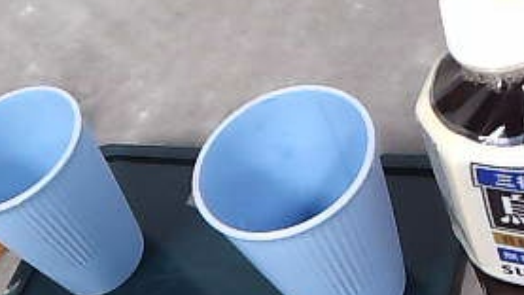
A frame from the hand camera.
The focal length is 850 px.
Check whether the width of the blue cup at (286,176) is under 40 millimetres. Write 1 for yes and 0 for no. 0
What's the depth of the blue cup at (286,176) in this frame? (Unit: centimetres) 41.7 centimetres from the camera.
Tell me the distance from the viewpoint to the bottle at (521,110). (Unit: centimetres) Maybe 24.5 centimetres.
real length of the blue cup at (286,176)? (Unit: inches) Somewhere around 4.4 inches.
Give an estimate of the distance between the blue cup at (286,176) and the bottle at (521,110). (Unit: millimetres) It comes to 182 millimetres.
